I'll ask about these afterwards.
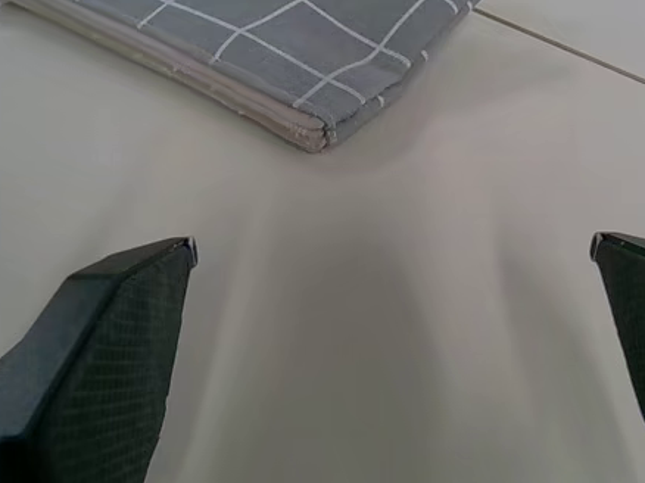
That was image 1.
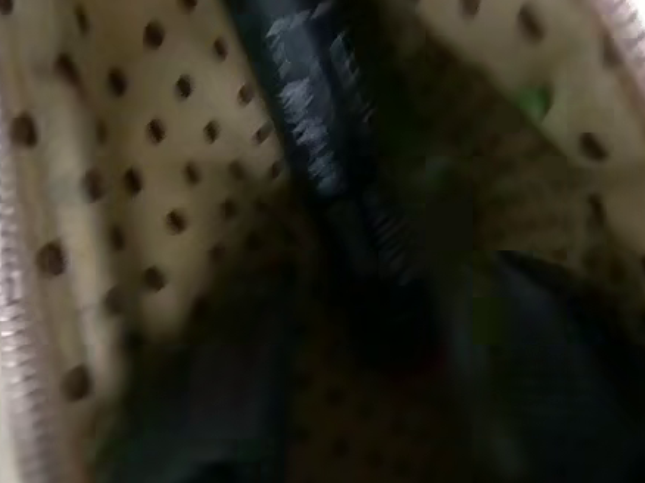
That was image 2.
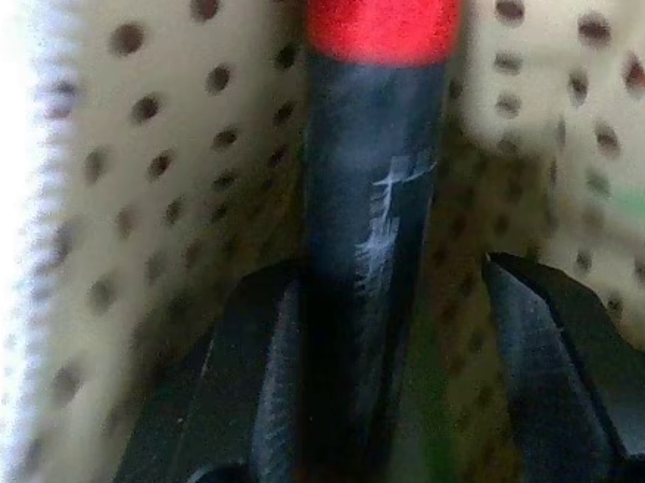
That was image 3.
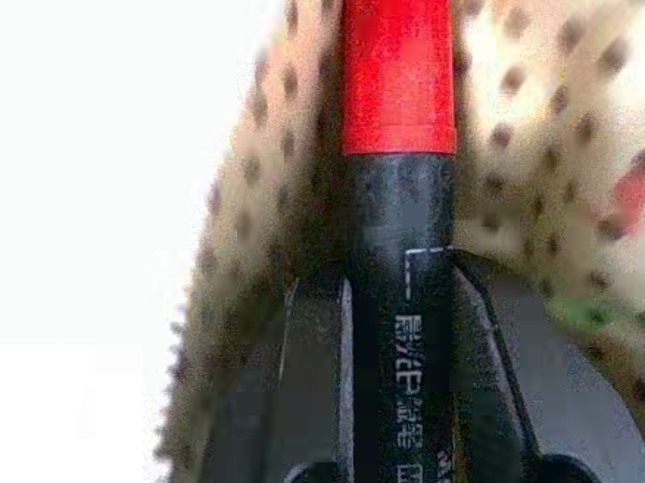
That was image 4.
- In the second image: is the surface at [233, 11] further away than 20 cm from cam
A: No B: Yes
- A
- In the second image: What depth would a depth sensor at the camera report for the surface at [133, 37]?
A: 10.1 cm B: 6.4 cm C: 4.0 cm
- A
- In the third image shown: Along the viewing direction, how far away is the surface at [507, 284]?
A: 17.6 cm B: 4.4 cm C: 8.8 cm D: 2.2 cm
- C
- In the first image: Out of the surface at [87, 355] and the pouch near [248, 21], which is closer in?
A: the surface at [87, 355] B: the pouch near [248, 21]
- A
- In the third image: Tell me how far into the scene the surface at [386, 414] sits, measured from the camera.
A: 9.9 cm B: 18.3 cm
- A
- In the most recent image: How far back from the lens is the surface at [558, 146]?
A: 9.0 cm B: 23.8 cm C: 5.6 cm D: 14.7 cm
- A
